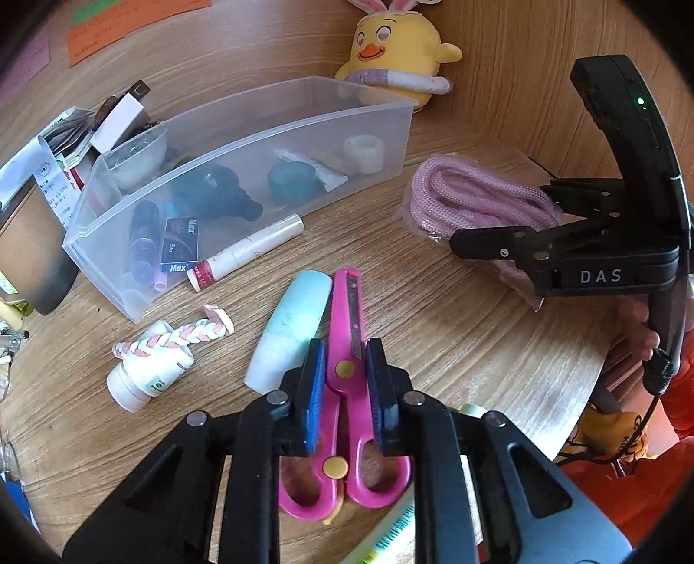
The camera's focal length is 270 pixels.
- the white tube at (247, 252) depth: 15.6 cm.
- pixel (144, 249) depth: 11.5 cm.
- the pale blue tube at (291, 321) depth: 12.6 cm.
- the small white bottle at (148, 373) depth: 9.4 cm.
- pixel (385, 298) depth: 14.8 cm.
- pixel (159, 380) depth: 9.8 cm.
